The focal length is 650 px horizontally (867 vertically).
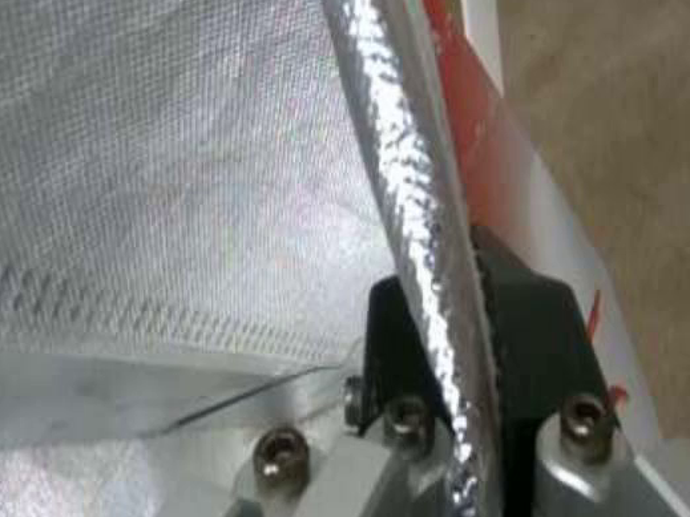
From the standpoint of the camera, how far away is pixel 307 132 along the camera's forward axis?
0.170 metres

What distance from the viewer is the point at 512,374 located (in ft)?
0.340

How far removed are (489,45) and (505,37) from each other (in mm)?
306

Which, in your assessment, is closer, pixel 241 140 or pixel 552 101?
pixel 241 140

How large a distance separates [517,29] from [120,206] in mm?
1198

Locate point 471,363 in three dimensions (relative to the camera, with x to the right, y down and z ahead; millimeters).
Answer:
(20, 12, 99)

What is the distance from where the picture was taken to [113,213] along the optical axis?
0.167 metres

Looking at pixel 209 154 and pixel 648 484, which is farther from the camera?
pixel 209 154

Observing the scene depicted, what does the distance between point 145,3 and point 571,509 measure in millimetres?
120

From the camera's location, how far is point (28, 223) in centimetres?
16.0

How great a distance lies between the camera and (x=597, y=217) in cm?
89.3

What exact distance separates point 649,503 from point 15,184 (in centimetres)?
14.2

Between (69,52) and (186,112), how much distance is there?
0.090ft

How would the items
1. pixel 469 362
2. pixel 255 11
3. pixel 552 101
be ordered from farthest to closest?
pixel 552 101
pixel 255 11
pixel 469 362

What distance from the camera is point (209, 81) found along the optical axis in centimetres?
16.0

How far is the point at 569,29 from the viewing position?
3.883 feet

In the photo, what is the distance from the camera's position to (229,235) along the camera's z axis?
0.178 metres

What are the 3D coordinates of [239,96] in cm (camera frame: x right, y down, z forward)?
(-2.6, -3.0, 16.3)

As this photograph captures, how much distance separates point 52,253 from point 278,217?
56 mm

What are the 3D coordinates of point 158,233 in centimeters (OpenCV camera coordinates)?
(-4.8, -0.5, 17.3)

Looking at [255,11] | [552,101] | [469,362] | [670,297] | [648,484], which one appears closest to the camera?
[648,484]

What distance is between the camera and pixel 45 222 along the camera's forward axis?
0.161 metres

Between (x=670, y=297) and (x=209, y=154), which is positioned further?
(x=670, y=297)
